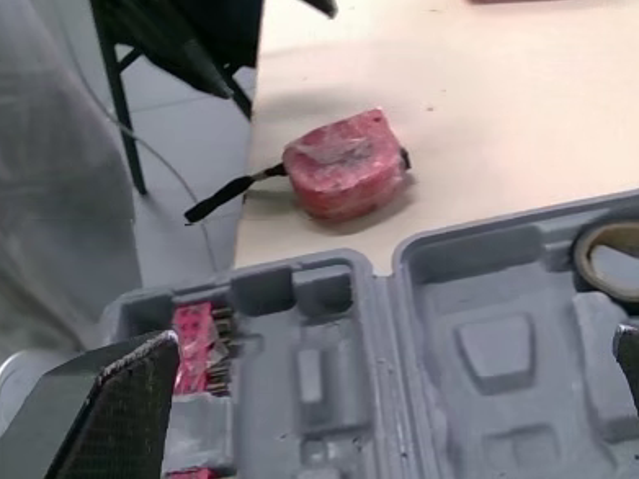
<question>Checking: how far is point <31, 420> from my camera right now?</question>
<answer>6.7 centimeters.</answer>
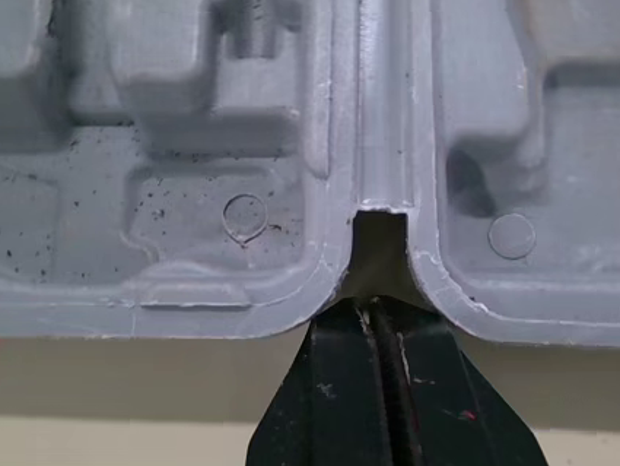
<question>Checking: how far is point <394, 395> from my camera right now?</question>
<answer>7.4 centimeters.</answer>
